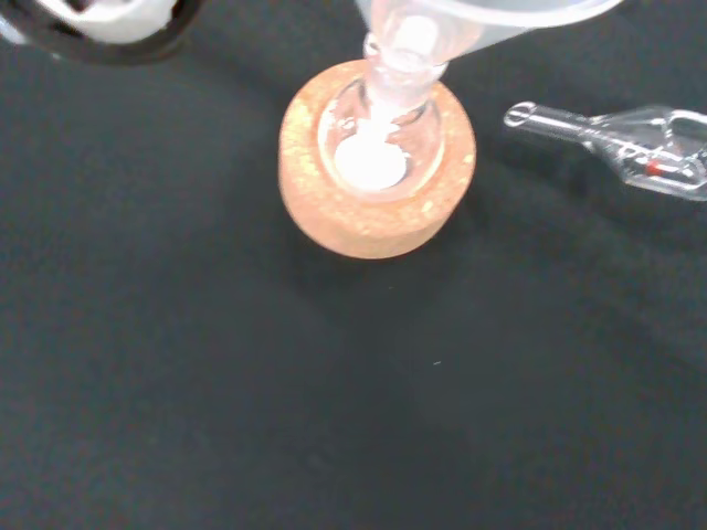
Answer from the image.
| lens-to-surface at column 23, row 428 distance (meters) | 0.25 |
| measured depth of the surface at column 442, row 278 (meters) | 0.29 |
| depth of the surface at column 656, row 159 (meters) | 0.30 |
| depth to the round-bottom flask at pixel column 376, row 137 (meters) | 0.25 |
